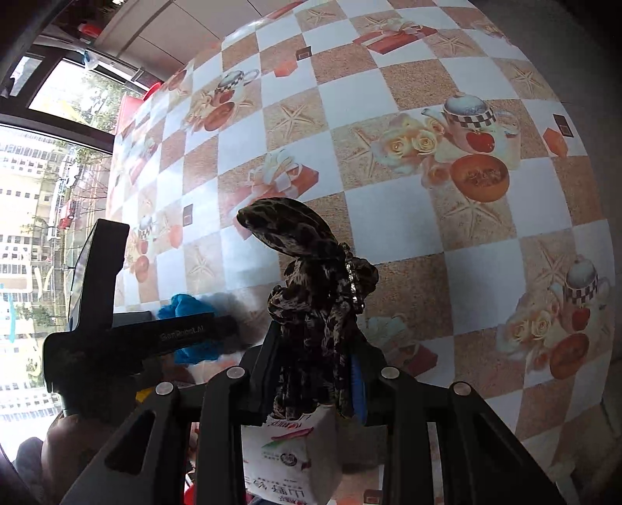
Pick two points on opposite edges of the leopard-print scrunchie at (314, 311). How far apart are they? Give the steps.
Actual size ≈ 3.7 cm
Edges: (270, 314), (352, 299)
Size in the image = √((352 - 270)² + (314 - 299)²) = 83 px
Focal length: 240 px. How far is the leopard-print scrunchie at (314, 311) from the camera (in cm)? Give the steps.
Distance from the camera = focal length · actual size / size in the image = 240 · 3.7 / 83 = 10.7 cm
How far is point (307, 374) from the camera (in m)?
0.102
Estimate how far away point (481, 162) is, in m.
0.141
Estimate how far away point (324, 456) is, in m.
0.139
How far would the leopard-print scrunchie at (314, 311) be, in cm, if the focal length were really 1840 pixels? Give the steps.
Distance from the camera = focal length · actual size / size in the image = 1840 · 3.7 / 83 = 82.0 cm
